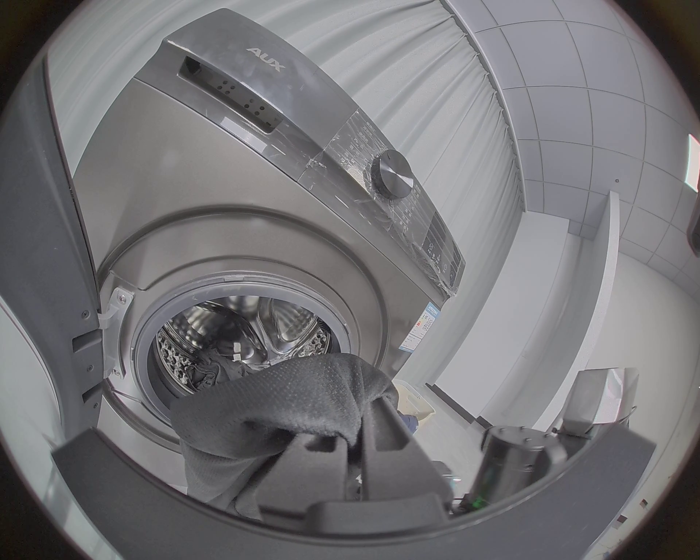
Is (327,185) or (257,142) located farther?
(327,185)

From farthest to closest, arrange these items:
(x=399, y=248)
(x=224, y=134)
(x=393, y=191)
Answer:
(x=399, y=248), (x=393, y=191), (x=224, y=134)

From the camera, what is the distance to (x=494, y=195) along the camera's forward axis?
1.41 metres

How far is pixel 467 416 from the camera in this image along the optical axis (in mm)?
1689

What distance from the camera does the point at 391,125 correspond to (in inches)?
28.50

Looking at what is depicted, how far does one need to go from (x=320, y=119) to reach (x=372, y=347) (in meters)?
0.33

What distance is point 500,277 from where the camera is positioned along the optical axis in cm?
204.7

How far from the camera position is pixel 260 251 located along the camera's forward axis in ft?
0.60

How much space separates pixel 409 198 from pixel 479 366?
2.45 m

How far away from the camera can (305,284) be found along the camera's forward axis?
22.2cm

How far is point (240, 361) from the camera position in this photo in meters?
0.48

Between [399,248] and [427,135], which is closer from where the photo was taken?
[399,248]

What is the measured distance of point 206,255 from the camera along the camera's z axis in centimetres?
15.7

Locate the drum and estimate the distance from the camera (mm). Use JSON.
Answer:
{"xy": [241, 334], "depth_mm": 532}

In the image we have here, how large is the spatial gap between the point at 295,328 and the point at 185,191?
52.3cm

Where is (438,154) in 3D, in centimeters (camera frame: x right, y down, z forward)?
(51.4, -72.3, 90.7)

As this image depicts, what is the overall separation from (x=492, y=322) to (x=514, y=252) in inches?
39.18

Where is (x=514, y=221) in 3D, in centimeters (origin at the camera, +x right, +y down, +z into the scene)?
(217.5, -76.7, 194.2)
